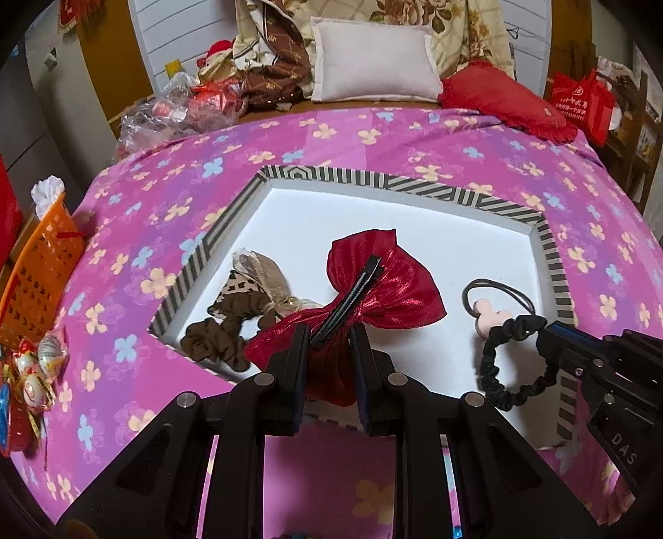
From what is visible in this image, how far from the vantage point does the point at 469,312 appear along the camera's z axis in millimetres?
184

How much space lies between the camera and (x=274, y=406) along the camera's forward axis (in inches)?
2.79

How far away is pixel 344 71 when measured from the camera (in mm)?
577

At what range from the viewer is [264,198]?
29.4 cm

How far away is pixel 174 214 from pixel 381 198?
286 mm

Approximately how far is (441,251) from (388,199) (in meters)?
0.083

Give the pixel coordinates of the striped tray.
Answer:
(551,252)

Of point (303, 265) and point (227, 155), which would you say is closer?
point (303, 265)

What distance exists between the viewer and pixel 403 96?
0.591 meters

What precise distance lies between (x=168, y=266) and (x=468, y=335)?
1.015 ft

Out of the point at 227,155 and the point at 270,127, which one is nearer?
the point at 227,155

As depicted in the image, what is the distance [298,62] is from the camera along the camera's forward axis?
1.878ft

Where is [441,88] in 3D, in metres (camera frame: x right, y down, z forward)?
(0.344, -0.558, 0.573)

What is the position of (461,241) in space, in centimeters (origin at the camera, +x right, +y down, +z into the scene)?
(13.3, -3.0, 22.8)

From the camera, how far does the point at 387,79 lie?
56.8 centimetres

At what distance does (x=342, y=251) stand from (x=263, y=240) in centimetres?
12.9

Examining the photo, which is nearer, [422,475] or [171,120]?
[422,475]

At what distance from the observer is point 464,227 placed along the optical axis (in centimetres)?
23.8
